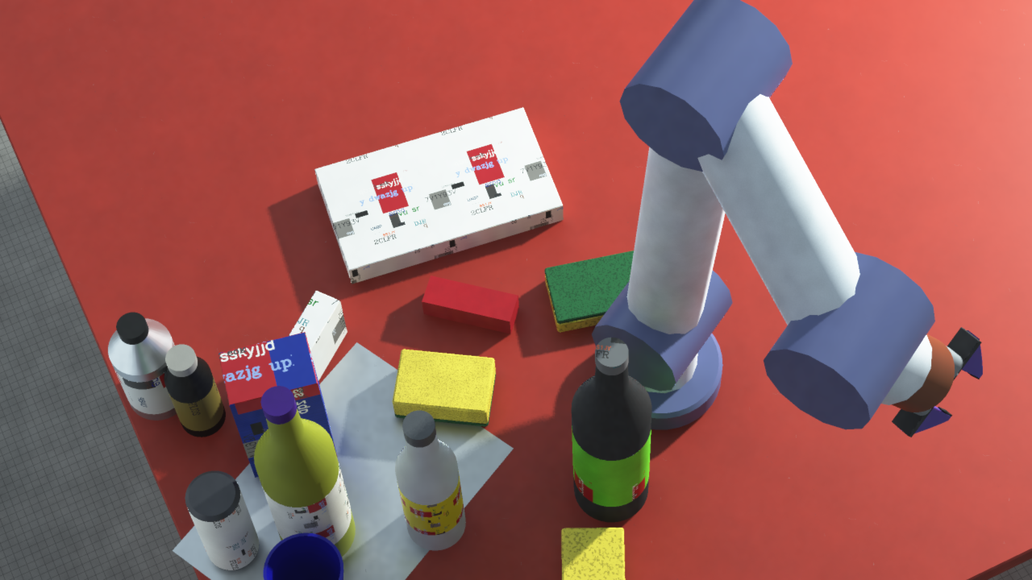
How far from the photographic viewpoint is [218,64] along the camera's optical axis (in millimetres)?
2425

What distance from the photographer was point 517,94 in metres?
2.39

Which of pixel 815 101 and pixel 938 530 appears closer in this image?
pixel 938 530

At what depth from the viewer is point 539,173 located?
2.30 meters

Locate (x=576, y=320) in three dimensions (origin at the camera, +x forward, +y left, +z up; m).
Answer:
(2.220, -0.063, -0.032)

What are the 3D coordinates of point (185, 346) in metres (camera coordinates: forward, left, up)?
(2.094, 0.328, -0.057)

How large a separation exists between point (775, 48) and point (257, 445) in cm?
63.1

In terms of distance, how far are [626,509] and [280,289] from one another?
45.9 cm

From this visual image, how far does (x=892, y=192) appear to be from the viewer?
2307mm

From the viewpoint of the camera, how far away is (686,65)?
65.36 inches

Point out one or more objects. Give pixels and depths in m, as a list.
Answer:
- can (222, 519): 2.007 m
- bottle (193, 391): 2.110 m

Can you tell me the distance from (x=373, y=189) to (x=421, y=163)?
0.06m

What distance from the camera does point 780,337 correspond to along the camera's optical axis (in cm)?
168.9

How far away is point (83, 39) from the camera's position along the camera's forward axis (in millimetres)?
2450

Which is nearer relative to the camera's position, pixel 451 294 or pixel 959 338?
pixel 959 338

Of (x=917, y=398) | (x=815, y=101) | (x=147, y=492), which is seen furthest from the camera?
(x=147, y=492)

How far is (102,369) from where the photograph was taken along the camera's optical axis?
3187 millimetres

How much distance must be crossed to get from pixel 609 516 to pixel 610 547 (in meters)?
0.04
